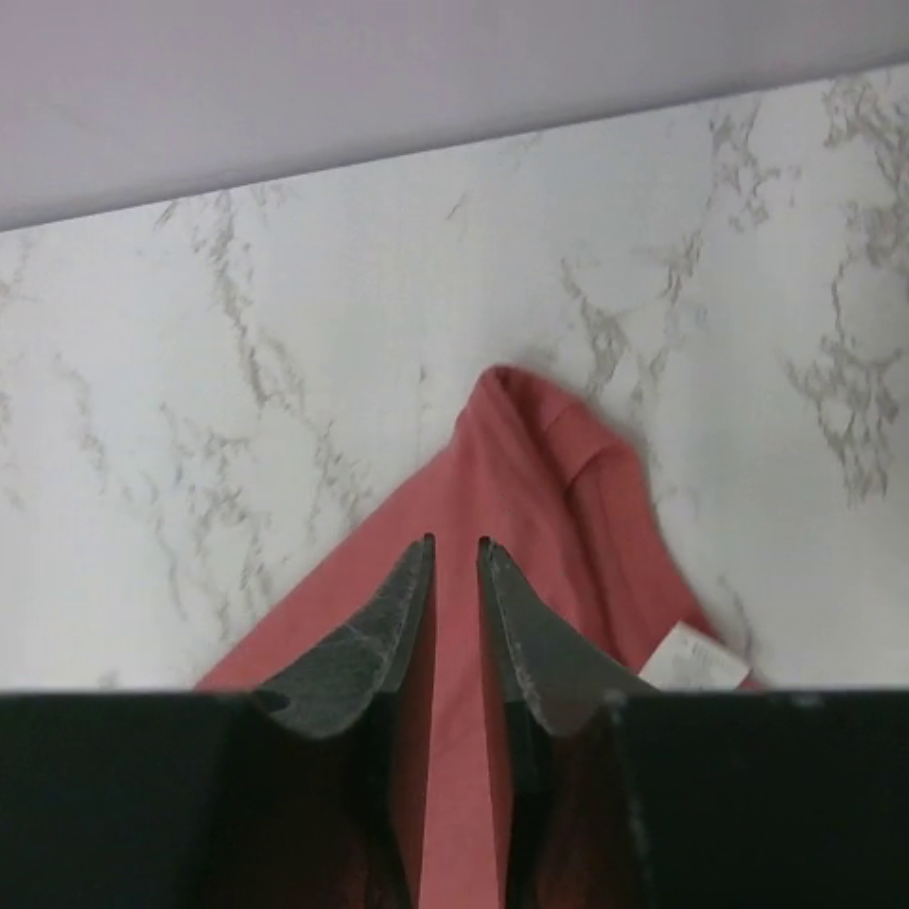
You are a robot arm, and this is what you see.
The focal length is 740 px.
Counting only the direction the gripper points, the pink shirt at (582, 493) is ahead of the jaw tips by 7.3 cm.
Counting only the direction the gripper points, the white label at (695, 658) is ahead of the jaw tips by 2.2 cm.
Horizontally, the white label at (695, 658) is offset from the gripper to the right.
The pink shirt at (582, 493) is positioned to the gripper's right.
